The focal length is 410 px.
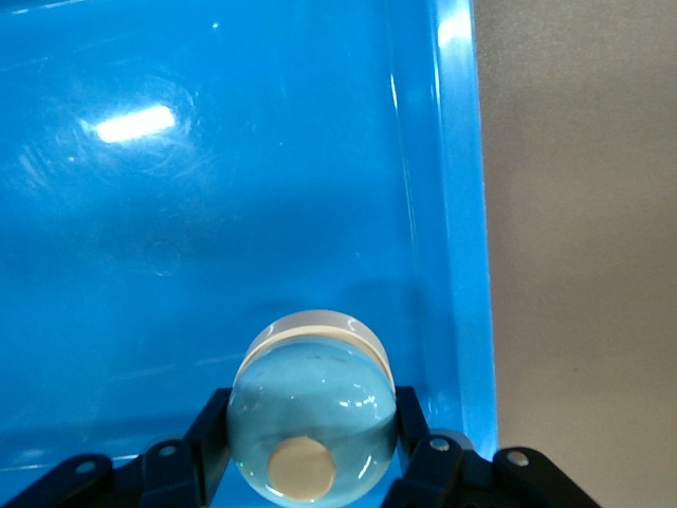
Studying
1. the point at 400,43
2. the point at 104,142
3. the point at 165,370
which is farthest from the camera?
the point at 165,370

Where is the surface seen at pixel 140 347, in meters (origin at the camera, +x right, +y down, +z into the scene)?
(-0.099, 0.045, 0.200)

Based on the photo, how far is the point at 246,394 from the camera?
12.7cm

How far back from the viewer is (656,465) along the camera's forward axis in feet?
0.692

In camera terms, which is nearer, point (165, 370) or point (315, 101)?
point (315, 101)

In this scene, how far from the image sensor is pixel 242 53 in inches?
6.25

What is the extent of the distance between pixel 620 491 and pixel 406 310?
159 mm

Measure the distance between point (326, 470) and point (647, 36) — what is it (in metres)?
0.194

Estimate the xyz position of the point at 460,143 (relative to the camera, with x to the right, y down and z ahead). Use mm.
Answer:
(41, -38, 138)

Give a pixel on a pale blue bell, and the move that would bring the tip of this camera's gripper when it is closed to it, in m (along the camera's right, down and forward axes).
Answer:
(309,403), offset (0.001, -0.016, -0.042)

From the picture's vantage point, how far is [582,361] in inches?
7.71

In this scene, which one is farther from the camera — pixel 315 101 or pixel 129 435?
pixel 129 435

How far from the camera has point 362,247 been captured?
179 mm

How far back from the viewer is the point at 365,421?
12.4 centimetres

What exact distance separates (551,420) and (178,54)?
24.1cm

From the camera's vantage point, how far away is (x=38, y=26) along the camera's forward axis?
16.1cm

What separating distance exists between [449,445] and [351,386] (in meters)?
0.032

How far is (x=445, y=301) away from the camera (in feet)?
0.528
